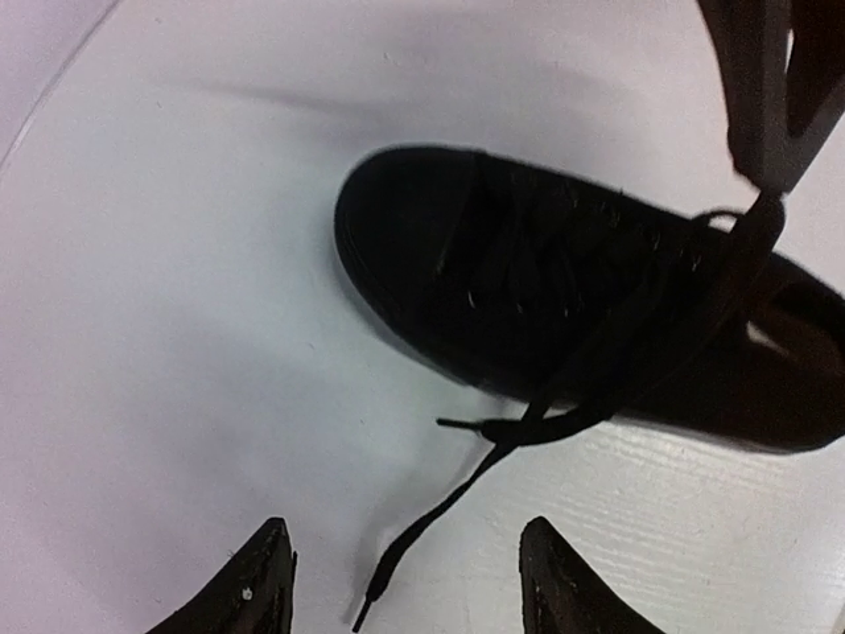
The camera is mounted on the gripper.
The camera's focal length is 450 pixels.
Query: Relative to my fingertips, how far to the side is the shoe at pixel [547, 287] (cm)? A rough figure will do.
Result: right 5 cm
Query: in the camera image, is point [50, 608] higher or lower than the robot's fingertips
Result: lower
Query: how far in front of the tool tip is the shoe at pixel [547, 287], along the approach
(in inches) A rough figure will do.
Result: 3 in
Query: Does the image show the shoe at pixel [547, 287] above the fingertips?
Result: yes
